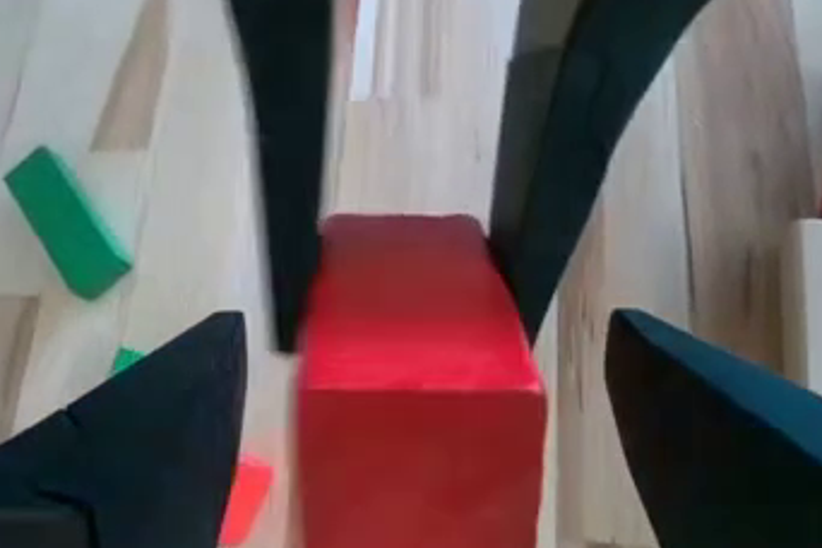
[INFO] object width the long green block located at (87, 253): 2.7 centimeters
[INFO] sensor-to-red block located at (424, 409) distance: 9.0 centimeters
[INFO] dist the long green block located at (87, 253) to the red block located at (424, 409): 26.8 centimeters
